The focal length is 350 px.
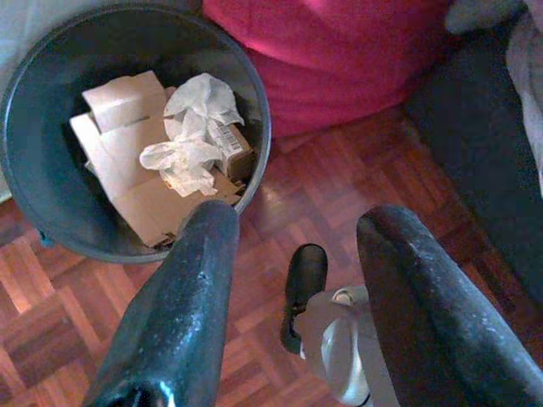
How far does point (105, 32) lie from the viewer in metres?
0.415

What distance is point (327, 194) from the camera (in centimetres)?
66.3

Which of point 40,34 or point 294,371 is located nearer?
point 40,34

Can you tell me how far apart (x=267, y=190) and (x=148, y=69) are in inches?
11.63

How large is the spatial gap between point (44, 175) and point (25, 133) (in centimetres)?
5.1

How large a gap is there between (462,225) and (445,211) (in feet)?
0.145

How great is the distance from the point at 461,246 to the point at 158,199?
0.564m

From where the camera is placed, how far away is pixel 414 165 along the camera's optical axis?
672mm

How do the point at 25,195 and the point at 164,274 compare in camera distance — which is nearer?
the point at 164,274

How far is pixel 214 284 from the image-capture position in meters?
0.067

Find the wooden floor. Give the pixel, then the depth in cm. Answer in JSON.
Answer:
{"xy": [355, 204], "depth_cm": 66.2}

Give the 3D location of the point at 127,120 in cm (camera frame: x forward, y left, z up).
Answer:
(47.4, 20.4, 11.4)

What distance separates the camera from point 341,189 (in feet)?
2.182

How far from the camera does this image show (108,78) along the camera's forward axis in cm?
46.9

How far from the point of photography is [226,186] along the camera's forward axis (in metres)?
0.498

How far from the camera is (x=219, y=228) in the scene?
8.3 centimetres

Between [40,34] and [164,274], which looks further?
[40,34]

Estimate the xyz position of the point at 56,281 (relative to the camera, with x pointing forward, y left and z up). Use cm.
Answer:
(63.1, 40.7, -14.9)

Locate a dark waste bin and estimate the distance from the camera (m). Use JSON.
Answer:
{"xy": [33, 204], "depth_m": 0.374}
